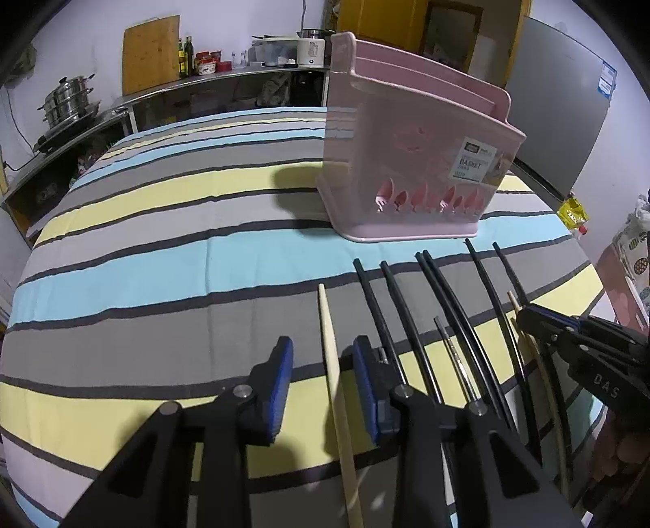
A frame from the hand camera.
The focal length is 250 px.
<question>How far away does the spot at (x=440, y=85) sit from the point where this was shot? No need to be exact.</question>
<answer>Roughly 13 cm.</answer>
<question>Tell me the distance from the camera to the spot at (x=367, y=70). No need to be exact.</question>
<answer>Its depth is about 12 cm.</answer>
<question>Along the viewing direction, how far away is the spot at (x=236, y=128)? No need to be exact.</question>
<answer>The spot at (x=236, y=128) sits about 30 cm away.</answer>
